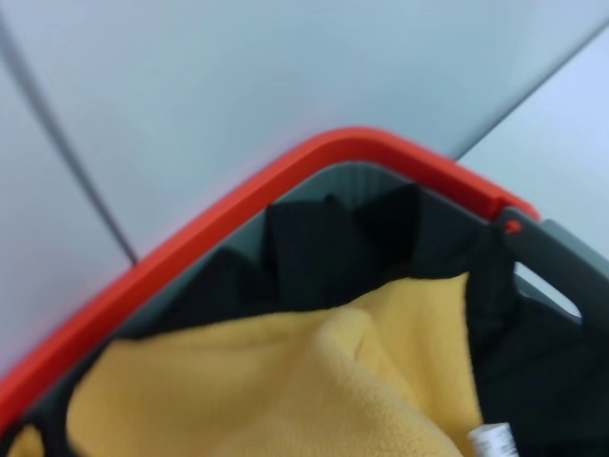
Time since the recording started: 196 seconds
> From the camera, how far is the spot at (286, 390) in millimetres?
269 millimetres.
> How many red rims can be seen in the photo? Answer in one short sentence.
There is one red rim.
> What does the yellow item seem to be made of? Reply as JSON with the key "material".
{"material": "fabric"}
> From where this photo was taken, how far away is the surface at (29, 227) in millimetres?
252 millimetres.
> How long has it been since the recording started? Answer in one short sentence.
It has been 196 seconds since the recording started.
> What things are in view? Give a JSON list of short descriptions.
["basket with a red rim", "yellow cloth", "black cloth", "dark grey handle", "pale panelled surface"]
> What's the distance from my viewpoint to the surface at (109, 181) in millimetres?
266 millimetres.
